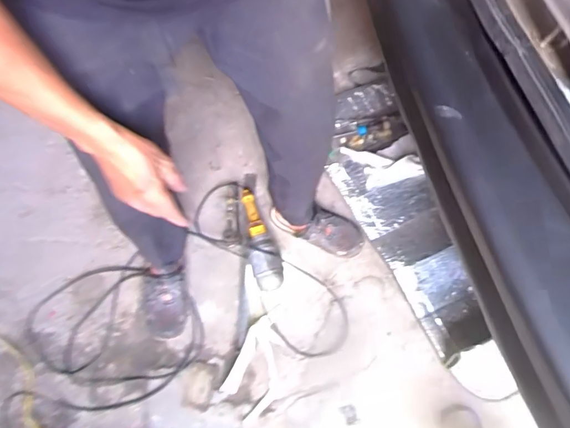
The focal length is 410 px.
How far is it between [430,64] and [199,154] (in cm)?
89.4

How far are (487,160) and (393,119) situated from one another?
0.864 meters

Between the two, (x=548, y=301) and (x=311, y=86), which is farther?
(x=311, y=86)

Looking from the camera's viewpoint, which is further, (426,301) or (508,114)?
(426,301)

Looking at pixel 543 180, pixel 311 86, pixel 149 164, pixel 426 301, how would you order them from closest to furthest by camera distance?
1. pixel 543 180
2. pixel 149 164
3. pixel 311 86
4. pixel 426 301

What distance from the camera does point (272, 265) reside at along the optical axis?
1.041 m

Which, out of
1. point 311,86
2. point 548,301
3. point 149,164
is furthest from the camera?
point 311,86

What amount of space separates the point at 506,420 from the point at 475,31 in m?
0.904

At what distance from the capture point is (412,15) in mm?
523

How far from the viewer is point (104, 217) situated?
1.161 meters

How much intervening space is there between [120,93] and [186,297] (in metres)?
0.637

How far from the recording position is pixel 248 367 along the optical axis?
3.322 feet

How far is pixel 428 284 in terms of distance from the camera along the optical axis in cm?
106.7

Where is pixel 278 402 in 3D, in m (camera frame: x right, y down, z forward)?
(-0.015, 0.454, 0.985)

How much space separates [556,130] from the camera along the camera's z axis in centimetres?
38.9

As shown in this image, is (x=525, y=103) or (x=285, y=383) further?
(x=285, y=383)

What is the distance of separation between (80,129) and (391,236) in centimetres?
85.3

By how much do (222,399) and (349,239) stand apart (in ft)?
1.692

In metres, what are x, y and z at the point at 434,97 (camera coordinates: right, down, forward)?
(0.176, -0.137, 0.481)

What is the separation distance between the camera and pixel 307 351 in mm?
1017

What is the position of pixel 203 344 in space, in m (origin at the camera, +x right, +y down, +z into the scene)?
(-0.207, 0.331, 1.036)

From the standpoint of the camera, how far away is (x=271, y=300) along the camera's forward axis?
1.073 m

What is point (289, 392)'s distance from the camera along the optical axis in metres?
0.990
